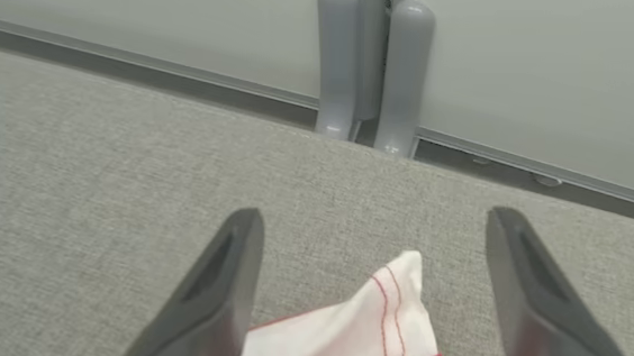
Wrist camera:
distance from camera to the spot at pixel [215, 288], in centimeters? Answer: Roughly 8.7 cm from the viewpoint.
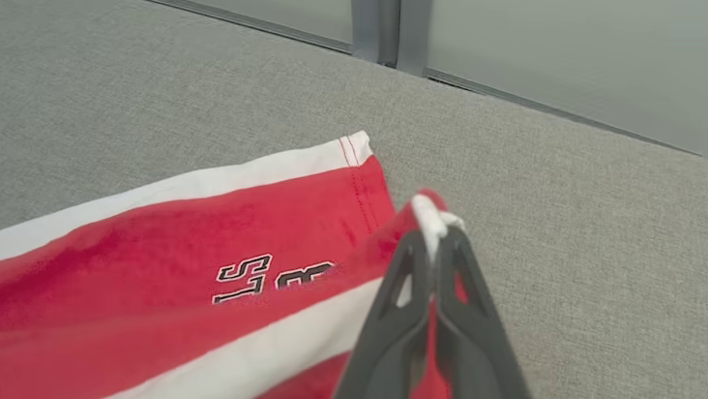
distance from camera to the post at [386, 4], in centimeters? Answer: Roughly 60.7 cm from the viewpoint.
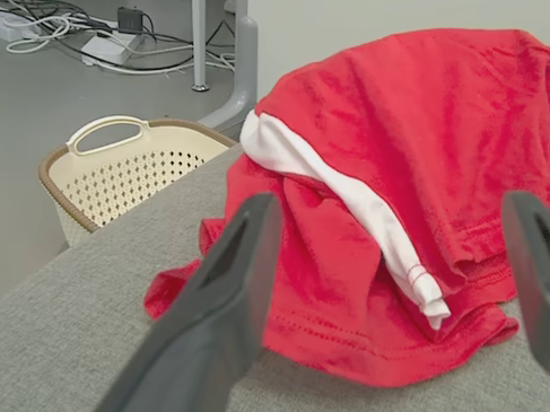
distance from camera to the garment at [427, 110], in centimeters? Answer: Roughly 27.3 cm from the viewpoint.
